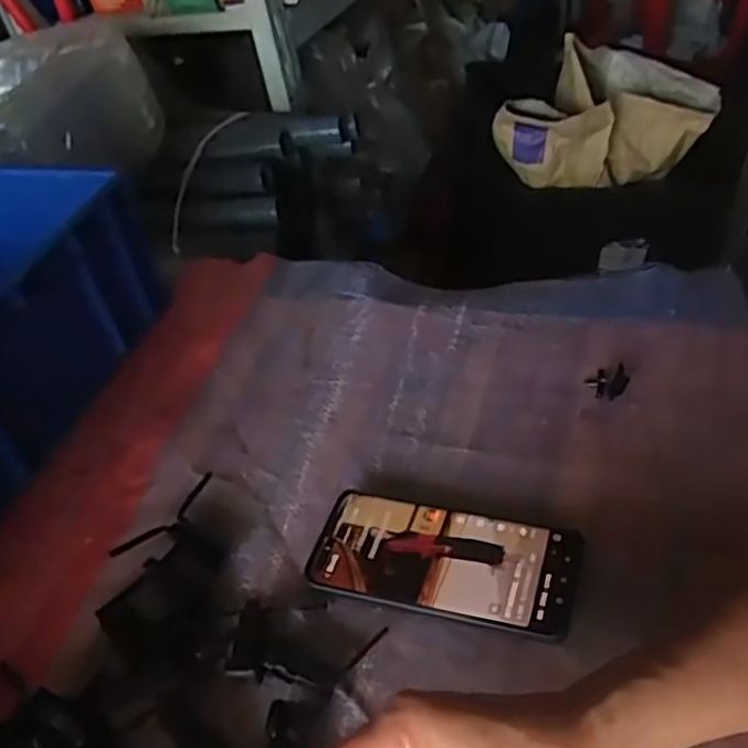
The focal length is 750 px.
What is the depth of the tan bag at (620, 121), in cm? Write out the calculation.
Opposite edges: (498, 111), (720, 111)
Actual size across the line of sight ≈ 36.2 cm
Size in pixels = 720 − 498 = 222 px
Depth = focal length × actual size ÷ size in pixels = 750 × 36.2 ÷ 222 = 122.3 cm
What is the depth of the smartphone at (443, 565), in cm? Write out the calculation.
Opposite edges: (319, 535), (577, 587)
Actual size across the line of sight ≈ 16.6 cm
Size in pixels = √((577 − 319)² + (587 − 535)²) = 263 px
Depth = focal length × actual size ÷ size in pixels = 750 × 16.6 ÷ 263 = 47.3 cm
